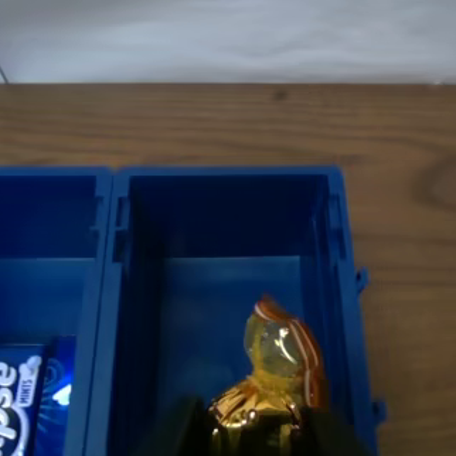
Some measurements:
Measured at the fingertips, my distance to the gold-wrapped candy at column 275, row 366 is 0.9 centimeters.
